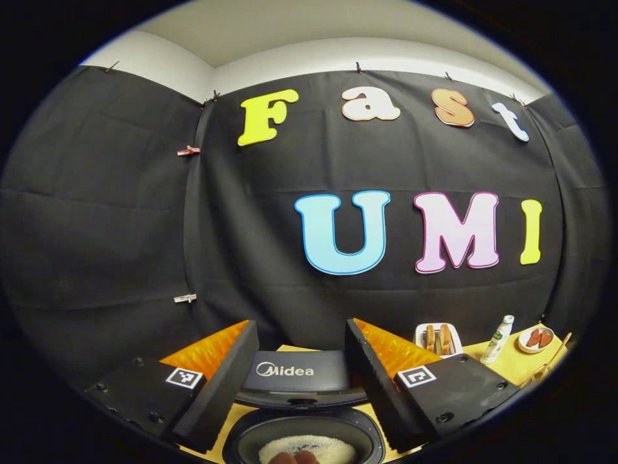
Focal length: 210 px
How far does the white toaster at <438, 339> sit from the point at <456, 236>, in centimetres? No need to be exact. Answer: 38
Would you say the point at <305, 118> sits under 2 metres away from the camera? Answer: Yep
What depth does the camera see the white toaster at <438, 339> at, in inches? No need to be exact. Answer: 15
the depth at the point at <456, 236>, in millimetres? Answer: 571
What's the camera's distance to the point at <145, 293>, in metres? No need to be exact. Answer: 0.55
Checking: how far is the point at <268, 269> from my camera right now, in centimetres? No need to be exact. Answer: 71
